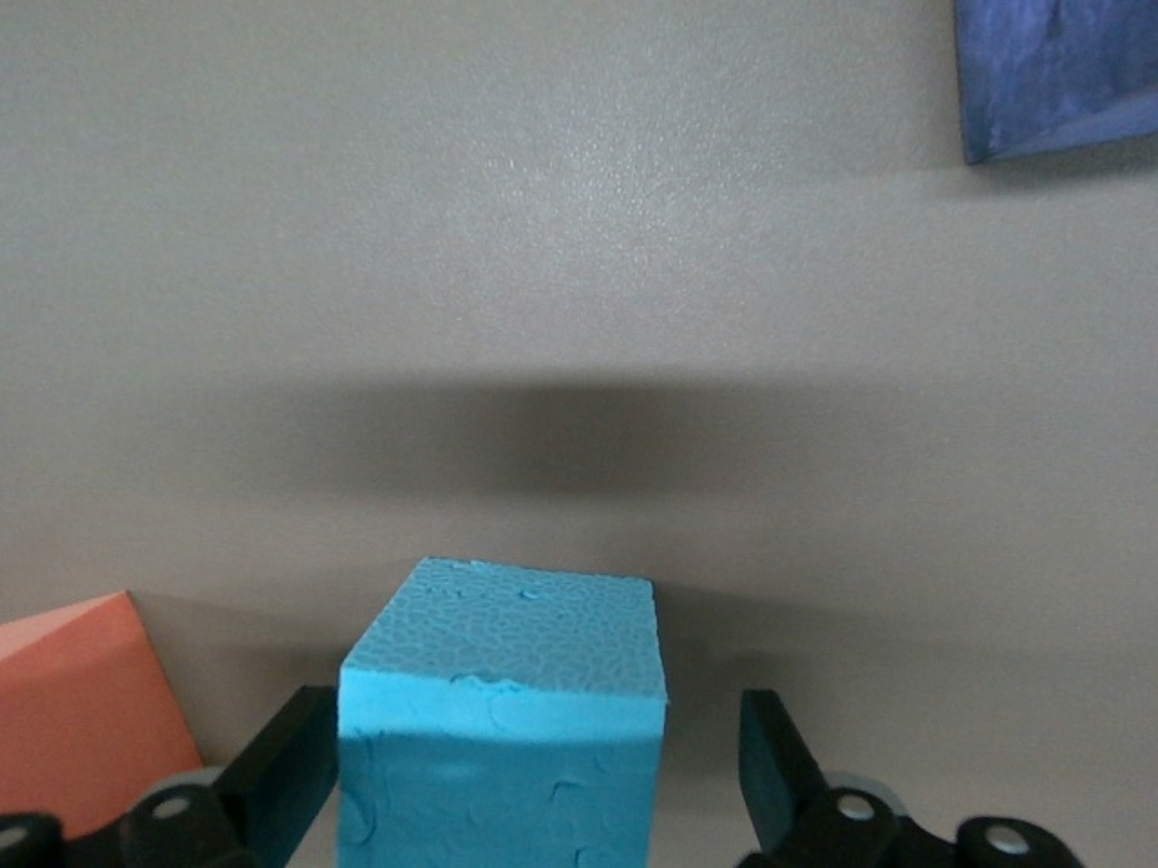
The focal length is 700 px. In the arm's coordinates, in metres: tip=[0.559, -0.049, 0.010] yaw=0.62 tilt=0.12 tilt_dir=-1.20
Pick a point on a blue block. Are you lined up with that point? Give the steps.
Blue block: pixel (1059, 73)
Where the gripper would land: (540, 706)
Offset right in the picture ≈ 0.098 m
Offset up in the picture ≈ 0.133 m
Picture right, in the arm's axes = (cos(yaw), sin(yaw)) = (cos(0.62), sin(0.62)) = (0.814, 0.581)
Picture up, in the arm's axes = (-sin(yaw), cos(yaw)) = (-0.581, 0.814)
Move = offset right × picture right + offset up × picture up = 0.098 × (0.814, 0.581) + 0.133 × (-0.581, 0.814) = (0.002, 0.165) m
New position = tip + move = (0.559, -0.049) + (0.002, 0.165) = (0.561, 0.116) m
Length of the move = √(0.002² + 0.165²) = 0.165 m
Lined up (within 0.02 m)? 0.165 ≥ 0.02, so no
